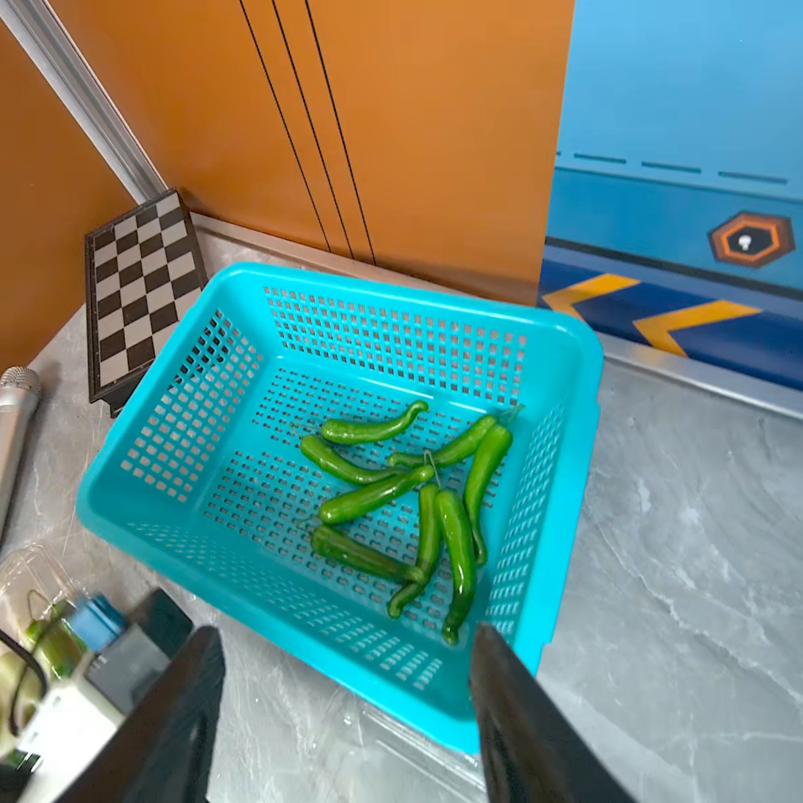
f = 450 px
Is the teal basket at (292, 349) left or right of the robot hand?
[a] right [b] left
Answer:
b
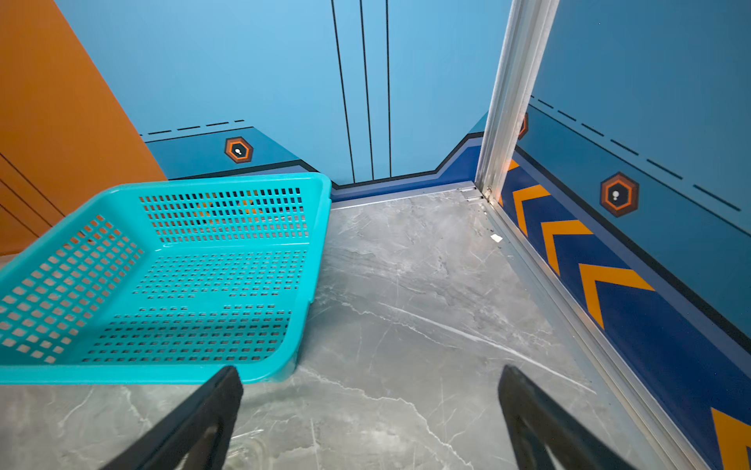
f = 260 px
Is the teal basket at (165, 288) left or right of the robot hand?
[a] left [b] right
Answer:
a
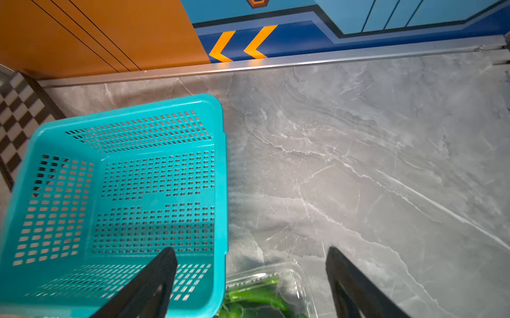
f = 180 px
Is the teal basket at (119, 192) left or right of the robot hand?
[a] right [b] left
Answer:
b
